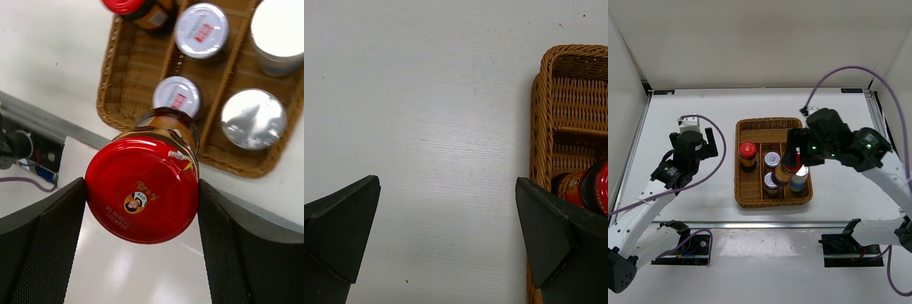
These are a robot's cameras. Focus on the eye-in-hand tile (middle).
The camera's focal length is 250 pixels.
The point at (514, 136) lies at roughly thirty-seven centimetres from the camera.
Between the point at (541, 49) and the point at (456, 219), the one lying at greater depth is the point at (541, 49).
The actual distance between the tray near (541, 107) and the point at (520, 47) is close to fourteen centimetres.
The direct distance between the point at (459, 97) and the point at (541, 49) works out to sixteen centimetres.
